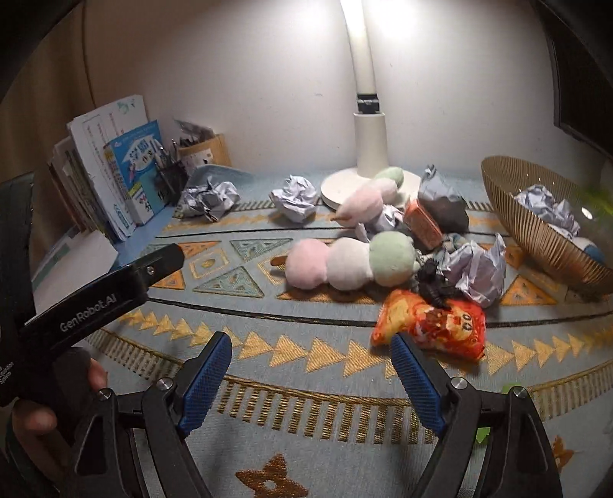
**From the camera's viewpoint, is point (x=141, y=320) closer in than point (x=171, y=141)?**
Yes.

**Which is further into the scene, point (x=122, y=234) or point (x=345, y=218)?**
Point (x=122, y=234).

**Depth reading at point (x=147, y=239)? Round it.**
14 in.

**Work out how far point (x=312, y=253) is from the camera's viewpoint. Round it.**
8 in.

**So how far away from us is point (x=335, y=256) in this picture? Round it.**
8 in.

